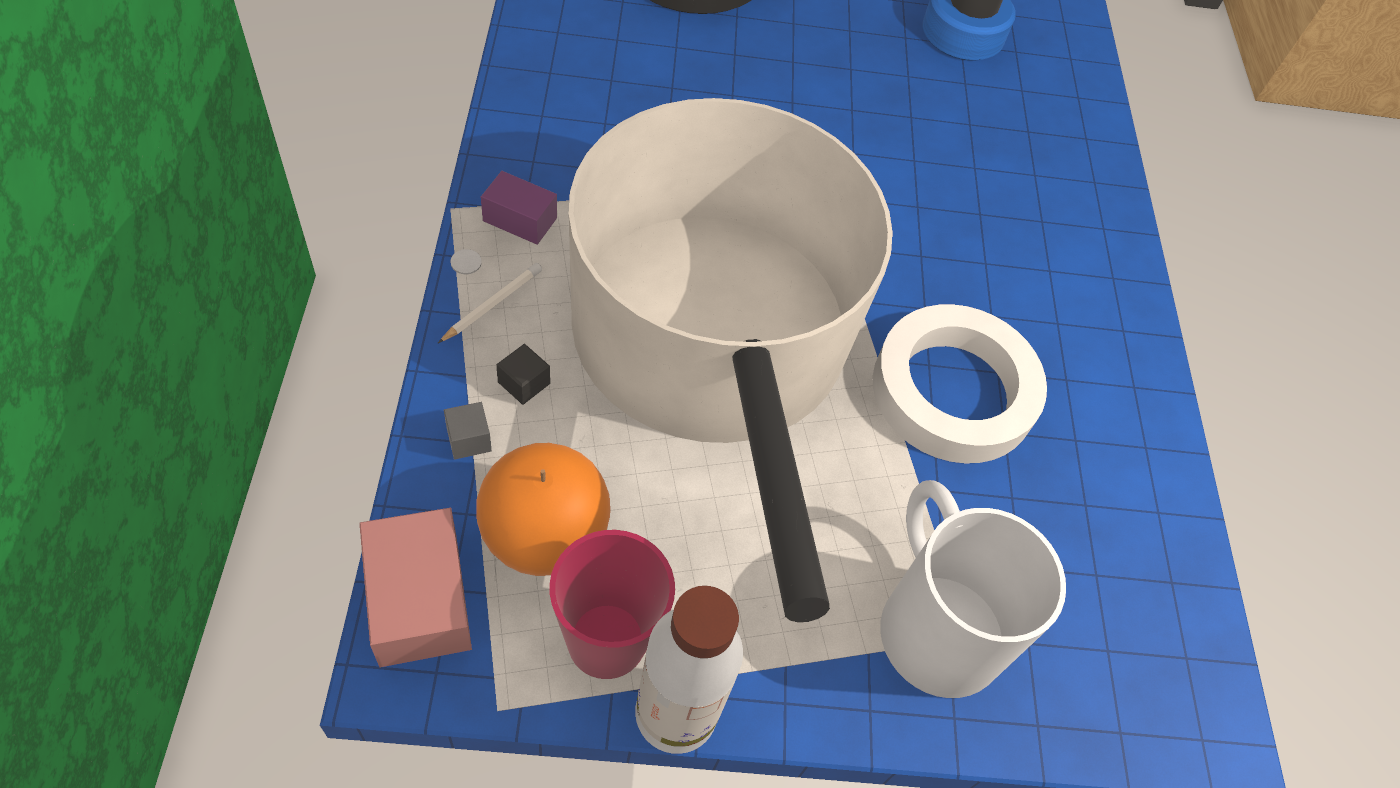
I'm checking: the spot at column 584, row 649 further than 140 cm from the camera? (Y/N)
Answer: N.
The spot at column 330, row 618: more than 100 cm from the lens or not? (Y/N)
Answer: Y.
how far away is the block near column 414, row 587 from the camera in this shot
Answer in cm.
Answer: Around 60.0 cm.
